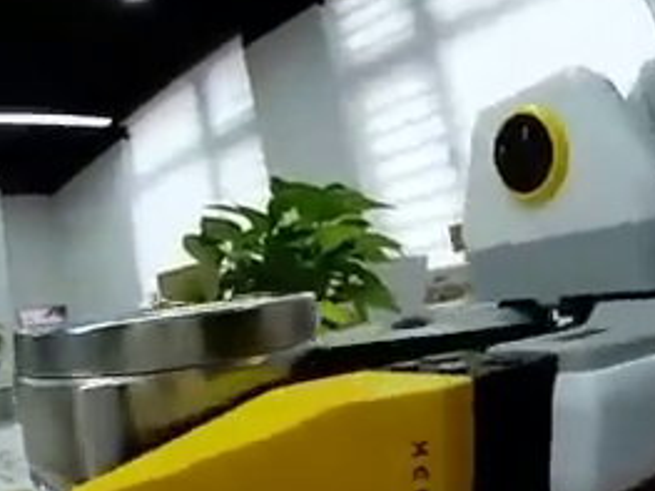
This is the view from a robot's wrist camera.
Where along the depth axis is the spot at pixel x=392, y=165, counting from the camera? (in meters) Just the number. 2.69
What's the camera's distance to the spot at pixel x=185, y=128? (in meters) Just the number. 3.76
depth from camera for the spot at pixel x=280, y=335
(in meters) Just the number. 0.08
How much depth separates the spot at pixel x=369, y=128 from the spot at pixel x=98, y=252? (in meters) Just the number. 1.94
